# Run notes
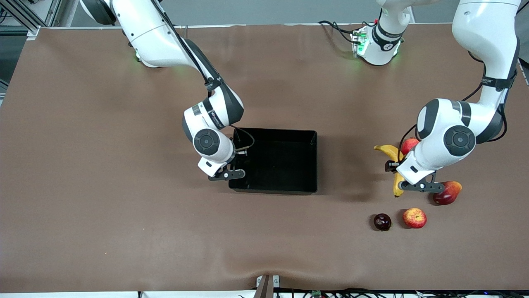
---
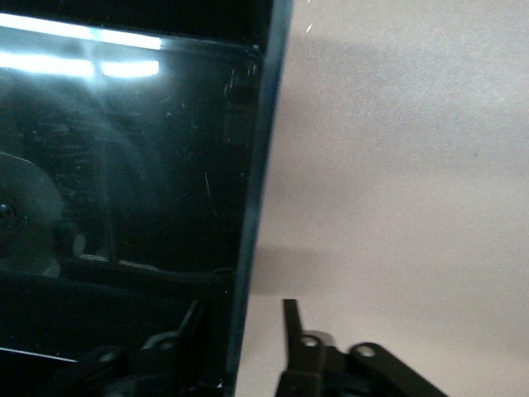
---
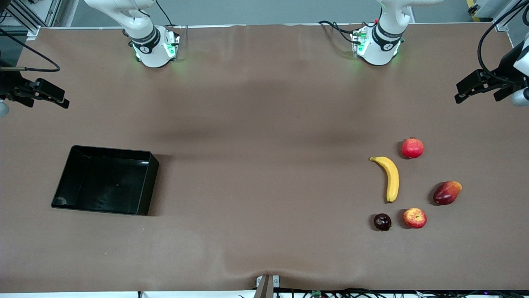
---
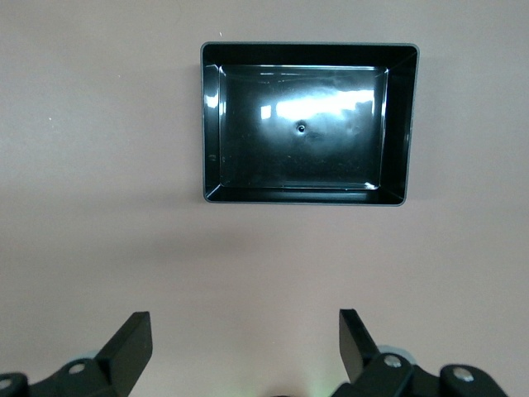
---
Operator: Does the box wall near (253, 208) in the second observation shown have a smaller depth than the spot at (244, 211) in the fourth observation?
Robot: yes
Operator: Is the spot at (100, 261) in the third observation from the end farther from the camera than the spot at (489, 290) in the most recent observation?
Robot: no
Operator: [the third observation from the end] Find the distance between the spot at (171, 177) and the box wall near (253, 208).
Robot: 11.6 centimeters
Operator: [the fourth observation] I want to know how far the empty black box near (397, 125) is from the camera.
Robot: 53.7 centimeters
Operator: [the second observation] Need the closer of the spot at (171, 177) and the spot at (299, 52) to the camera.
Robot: the spot at (299, 52)
